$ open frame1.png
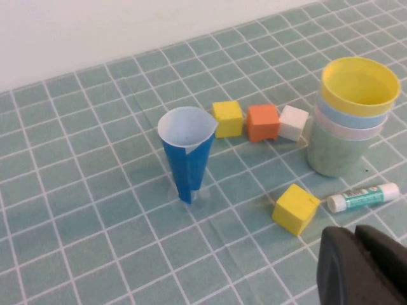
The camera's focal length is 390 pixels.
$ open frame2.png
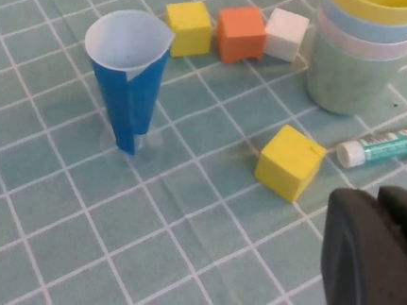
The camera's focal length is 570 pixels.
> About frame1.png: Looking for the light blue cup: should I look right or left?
Right.
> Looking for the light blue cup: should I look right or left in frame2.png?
Right.
